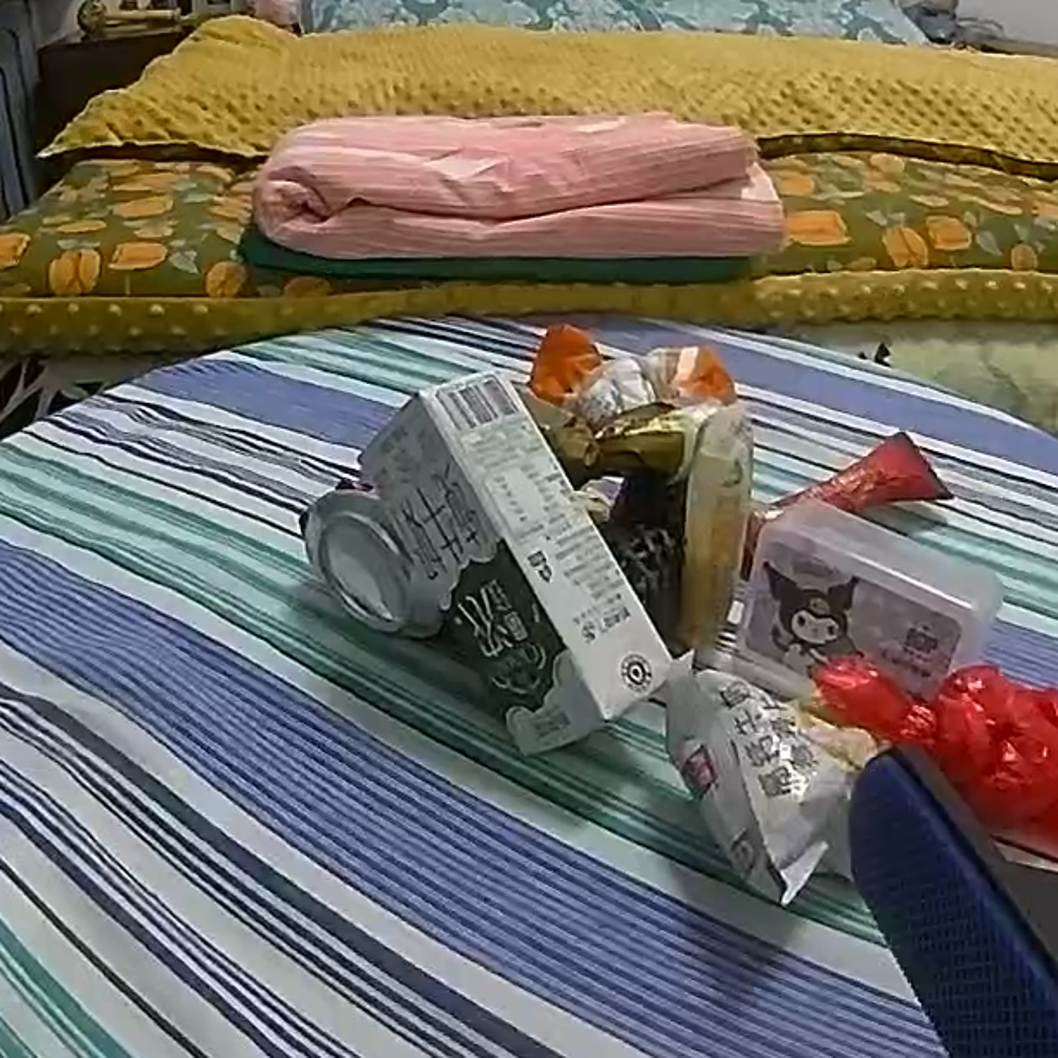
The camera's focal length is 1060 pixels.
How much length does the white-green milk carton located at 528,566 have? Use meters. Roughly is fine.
0.12 m.
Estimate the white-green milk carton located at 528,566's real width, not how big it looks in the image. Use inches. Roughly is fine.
My estimate is 2 in.
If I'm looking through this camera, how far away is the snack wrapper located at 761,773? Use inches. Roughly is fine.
Estimated at 11 in.
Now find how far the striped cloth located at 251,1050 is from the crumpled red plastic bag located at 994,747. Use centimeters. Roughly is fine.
I get 24 cm.
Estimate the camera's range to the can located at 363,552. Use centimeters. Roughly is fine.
It's about 39 cm away.
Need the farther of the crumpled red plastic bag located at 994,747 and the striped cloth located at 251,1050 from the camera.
That would be the crumpled red plastic bag.
